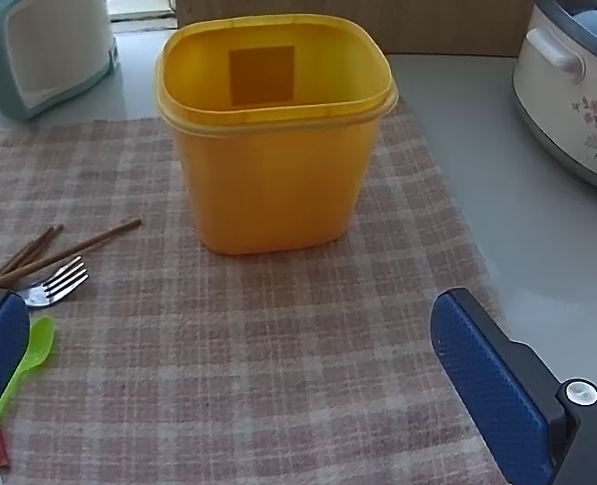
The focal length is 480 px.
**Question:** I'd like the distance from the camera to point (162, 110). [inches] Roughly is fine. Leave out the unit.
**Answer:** 10

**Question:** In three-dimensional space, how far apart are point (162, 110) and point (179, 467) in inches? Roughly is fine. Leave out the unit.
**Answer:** 8

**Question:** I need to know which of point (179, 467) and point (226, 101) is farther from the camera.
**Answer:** point (226, 101)

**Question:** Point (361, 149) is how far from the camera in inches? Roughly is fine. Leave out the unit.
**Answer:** 11

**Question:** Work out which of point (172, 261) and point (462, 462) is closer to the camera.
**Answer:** point (462, 462)

